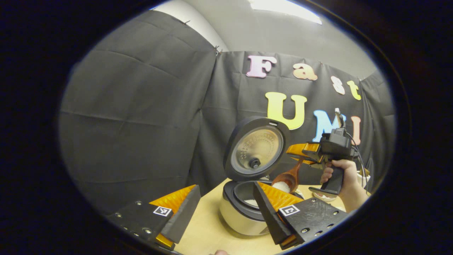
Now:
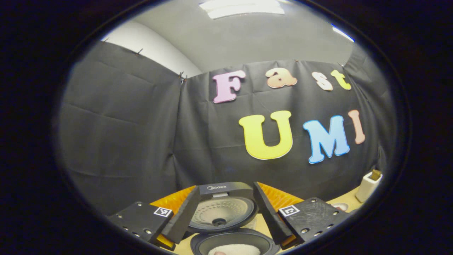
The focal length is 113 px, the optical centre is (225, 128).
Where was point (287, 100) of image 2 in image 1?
[306, 90]
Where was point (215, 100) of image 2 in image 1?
[247, 74]
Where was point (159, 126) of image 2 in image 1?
[195, 85]
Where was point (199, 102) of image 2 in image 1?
[232, 72]
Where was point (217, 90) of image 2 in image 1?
[250, 66]
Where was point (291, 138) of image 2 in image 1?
[303, 117]
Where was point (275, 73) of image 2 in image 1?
[301, 67]
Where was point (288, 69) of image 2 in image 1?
[313, 67]
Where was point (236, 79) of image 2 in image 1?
[268, 63]
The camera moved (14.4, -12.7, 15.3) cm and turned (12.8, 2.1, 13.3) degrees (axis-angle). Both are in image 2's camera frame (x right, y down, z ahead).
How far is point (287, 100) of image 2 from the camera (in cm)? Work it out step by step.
Same point in image 1: (306, 90)
Lens distortion: too large to triangulate
Depth by eye ≈ 71.0 cm
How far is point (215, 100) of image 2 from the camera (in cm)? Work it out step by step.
Same point in image 1: (247, 74)
Lens distortion: too large to triangulate
Depth by eye ≈ 89.9 cm
